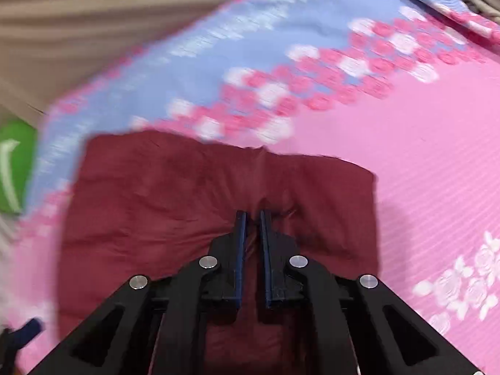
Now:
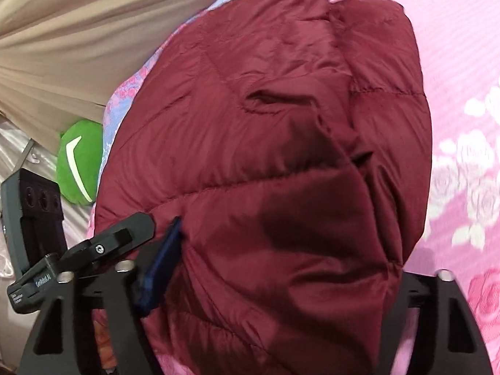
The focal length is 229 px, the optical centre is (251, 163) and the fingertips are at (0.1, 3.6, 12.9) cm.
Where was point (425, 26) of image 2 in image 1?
[405, 178]
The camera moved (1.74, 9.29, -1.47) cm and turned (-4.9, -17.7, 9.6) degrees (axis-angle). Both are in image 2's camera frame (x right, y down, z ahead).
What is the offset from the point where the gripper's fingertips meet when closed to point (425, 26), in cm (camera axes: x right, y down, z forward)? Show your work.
Match in image 1: (405, 178)
Lens distortion: too large to triangulate
Depth ~ 12.2 cm
Right of the camera ~ 14.5 cm
Down from the camera ~ -11.5 cm
Offset = (right, down, depth) - fingertips = (14.5, -11.5, 12.2) - (0.1, 3.6, 12.9) = (14.4, -15.1, -0.7) cm
Is that point where the fingertips would close? no
